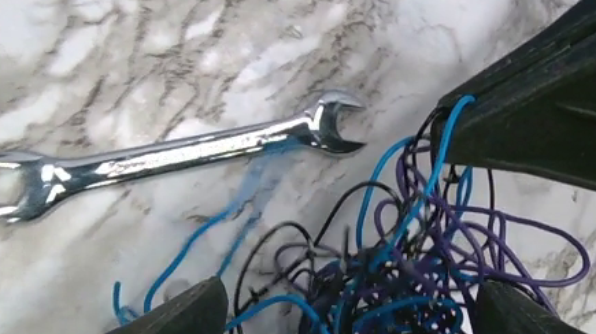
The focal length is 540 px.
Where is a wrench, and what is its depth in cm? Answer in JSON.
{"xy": [50, 178], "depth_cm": 18.2}
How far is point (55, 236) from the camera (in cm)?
18.5
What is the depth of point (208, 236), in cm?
21.0
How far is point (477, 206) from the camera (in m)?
0.28
